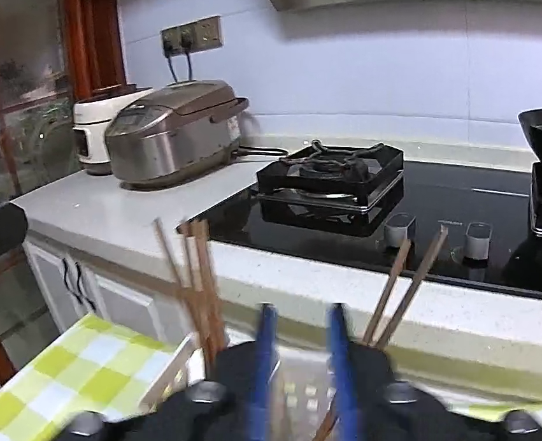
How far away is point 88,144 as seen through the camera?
1.031m

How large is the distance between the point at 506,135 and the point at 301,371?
74.7cm

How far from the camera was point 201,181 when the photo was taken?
88.4cm

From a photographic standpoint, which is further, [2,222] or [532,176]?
[532,176]

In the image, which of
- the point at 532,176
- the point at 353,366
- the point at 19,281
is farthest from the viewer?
the point at 19,281

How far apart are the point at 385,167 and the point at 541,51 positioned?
0.454 meters

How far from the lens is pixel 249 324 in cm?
53.7

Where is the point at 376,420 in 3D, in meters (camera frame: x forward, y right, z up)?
(0.075, 0.022, -0.043)

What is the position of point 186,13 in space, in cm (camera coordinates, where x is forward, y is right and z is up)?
(108.8, -27.3, 64.2)

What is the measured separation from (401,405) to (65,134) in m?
1.563

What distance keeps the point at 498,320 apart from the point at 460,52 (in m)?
0.644

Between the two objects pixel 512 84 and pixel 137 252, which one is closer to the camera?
pixel 137 252

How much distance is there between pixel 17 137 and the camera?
1.166 m

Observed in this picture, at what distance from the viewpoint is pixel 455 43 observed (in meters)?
0.727

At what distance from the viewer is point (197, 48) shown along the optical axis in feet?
3.667

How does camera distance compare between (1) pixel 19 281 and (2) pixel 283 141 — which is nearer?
(2) pixel 283 141

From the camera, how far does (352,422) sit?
2.97 inches

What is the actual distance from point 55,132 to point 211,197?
92.4 centimetres

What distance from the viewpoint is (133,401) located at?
417 mm

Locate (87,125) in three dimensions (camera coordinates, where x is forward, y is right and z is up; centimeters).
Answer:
(101.9, -52.9, 27.1)

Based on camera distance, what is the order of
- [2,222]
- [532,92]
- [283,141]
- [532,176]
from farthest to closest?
1. [283,141]
2. [532,92]
3. [532,176]
4. [2,222]

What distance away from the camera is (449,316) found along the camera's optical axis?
351 mm

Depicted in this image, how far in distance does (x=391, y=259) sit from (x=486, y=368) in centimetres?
17.8
